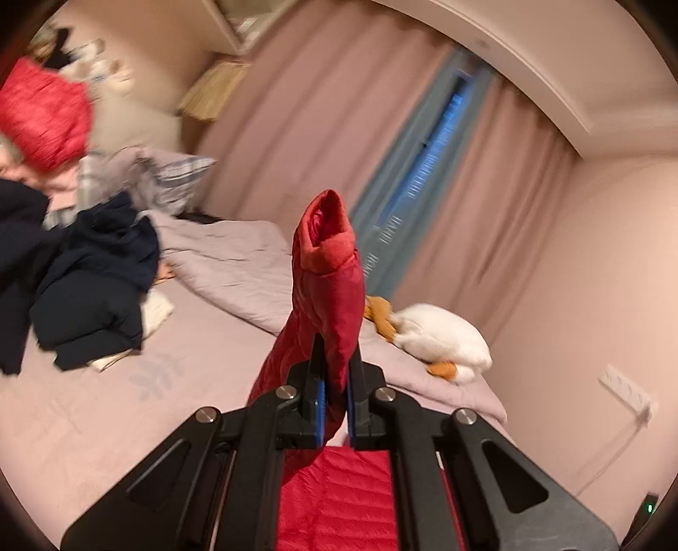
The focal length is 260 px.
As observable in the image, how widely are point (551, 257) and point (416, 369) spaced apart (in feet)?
4.501

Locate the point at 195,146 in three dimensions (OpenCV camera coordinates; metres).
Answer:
(-0.868, -0.789, 1.255)

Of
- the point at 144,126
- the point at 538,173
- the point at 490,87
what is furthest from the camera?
the point at 538,173

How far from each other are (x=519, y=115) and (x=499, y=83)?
0.865 ft

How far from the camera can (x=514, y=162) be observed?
1.309 meters

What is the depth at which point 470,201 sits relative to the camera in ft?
4.557

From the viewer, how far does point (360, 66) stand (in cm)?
118.8

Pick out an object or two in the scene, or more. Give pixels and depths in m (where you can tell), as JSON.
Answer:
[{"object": "plush goose", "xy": [440, 335], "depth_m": 0.944}, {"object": "bed", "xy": [84, 407]}, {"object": "cuff", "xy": [328, 241]}]

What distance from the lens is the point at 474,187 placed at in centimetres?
136.2

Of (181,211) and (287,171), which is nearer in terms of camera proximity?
(181,211)

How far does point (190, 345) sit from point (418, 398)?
73.1cm

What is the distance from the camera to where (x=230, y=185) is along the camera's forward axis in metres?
1.354

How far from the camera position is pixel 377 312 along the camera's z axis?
111.6 centimetres

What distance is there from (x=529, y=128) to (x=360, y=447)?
207.9 centimetres

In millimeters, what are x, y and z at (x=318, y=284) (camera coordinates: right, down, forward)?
(-7, 2, 80)

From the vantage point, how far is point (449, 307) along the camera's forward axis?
1.581m

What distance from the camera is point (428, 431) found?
2.37 inches
